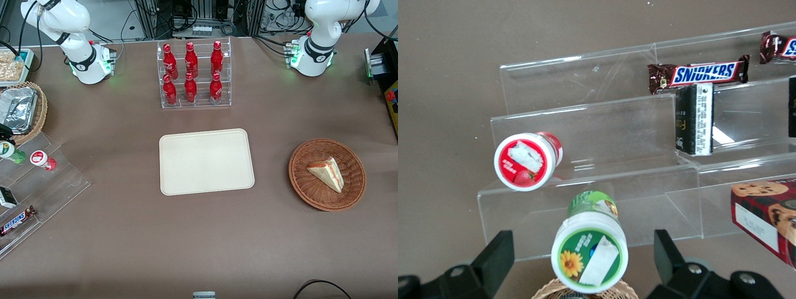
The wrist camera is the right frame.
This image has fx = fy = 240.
the point at column 486, row 23 or the green gum located at column 589, row 248 in front: The green gum located at column 589, row 248.
camera-to-point at column 505, row 13 distance: 37.0 centimetres.
Euclidean distance the point at column 522, row 286 to the green gum located at column 589, row 248: 33.1 centimetres.
estimated depth of the point at column 522, row 286: 41.7 centimetres.
deeper object, the point at column 411, row 234 vs the point at column 501, row 259: The point at column 411, row 234.
distance camera to the point at column 480, row 181: 39.7 centimetres.
camera range to the point at column 724, row 35: 37.5 centimetres.
